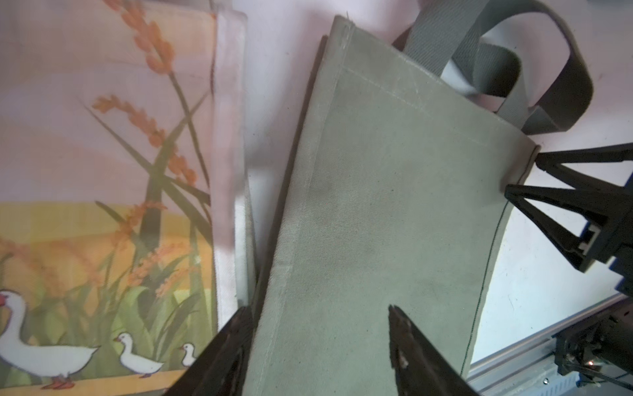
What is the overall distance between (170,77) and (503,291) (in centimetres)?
39.6

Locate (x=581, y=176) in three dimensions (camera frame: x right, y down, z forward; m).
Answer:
(0.252, -0.019, 0.208)

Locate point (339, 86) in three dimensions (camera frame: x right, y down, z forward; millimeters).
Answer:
(14, -64, 134)

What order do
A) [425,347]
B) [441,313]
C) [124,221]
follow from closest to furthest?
[425,347] → [124,221] → [441,313]

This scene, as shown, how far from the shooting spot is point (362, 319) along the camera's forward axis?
175 millimetres

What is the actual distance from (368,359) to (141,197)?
196mm

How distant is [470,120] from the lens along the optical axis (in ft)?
0.59

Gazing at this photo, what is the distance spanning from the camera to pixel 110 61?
95mm

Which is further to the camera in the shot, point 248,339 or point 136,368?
point 136,368

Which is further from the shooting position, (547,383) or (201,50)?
(547,383)

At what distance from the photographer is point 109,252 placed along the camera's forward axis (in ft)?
0.41

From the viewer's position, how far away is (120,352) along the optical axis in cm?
13.4

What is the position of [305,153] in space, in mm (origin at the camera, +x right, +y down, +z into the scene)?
(-7, -25, 135)

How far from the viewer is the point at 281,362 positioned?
0.501ft

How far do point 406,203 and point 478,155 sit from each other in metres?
0.09

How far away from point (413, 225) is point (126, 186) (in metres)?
0.19

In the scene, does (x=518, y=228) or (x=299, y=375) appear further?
(x=518, y=228)

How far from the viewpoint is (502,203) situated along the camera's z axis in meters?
0.23

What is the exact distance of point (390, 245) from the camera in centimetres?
17.5

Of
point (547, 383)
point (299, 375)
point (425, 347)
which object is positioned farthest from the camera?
point (547, 383)

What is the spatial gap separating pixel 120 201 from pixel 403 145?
17.6cm

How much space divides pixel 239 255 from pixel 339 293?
75 mm

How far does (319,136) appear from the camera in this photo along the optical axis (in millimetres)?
136
